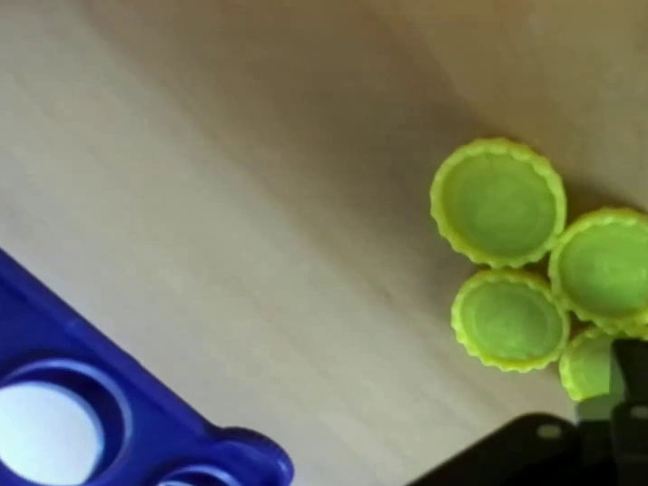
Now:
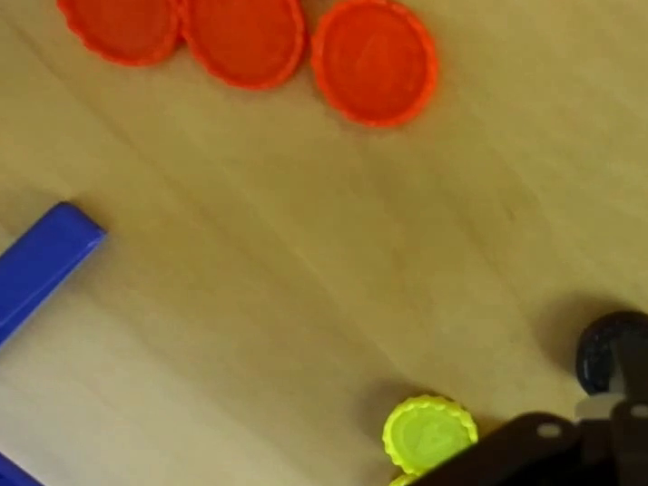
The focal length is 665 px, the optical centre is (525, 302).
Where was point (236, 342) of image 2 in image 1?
[218, 22]
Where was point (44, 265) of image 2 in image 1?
out of view
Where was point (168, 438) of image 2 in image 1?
[133, 172]
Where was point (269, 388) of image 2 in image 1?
[267, 104]
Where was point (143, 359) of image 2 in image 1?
[89, 43]
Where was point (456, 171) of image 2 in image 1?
out of view
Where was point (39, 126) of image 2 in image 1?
out of view
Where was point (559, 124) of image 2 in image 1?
out of view
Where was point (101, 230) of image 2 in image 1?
out of view
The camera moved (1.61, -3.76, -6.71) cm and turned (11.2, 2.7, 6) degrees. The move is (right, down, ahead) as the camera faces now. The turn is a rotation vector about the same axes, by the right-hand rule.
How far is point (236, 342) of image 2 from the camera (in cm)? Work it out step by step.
Match in image 1: (218, 22)
Lens distortion: small
Without the rotation = (218, 22) rotated by (-11.2, -2.7, -6) degrees = (177, 194)
Shift in y = 194 - 342 = -148 px
Pixels from centre = 194 - 302 = -108 px
Depth = (focal length * move down - pixels from centre * move ahead) / shift = (665 * (-3.76) - (-108) * (-6.71)) / (-148) = (-2500.4 - 724.68) / (-148) = -3225.08 / (-148) = 21.8 cm
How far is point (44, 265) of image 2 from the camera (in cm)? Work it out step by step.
Match in image 1: out of view, so can't triangulate
Estimated depth ~ 19.8 cm
